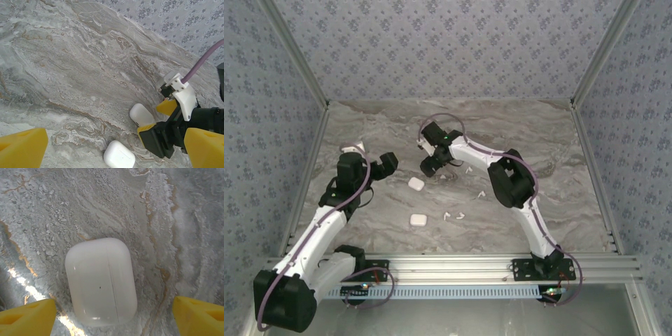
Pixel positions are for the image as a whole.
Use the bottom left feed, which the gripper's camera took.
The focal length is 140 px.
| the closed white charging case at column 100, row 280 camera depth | 3 inches |
